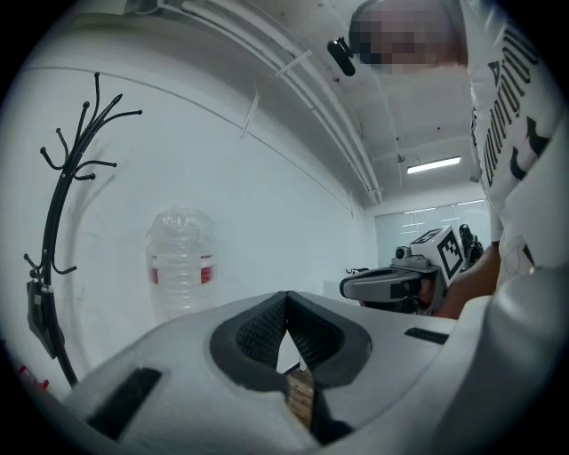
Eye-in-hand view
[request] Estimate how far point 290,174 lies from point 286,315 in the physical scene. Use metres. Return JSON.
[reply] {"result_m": 1.349}
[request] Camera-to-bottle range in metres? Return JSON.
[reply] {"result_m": 0.367}
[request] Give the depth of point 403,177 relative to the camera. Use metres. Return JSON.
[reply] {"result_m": 2.695}
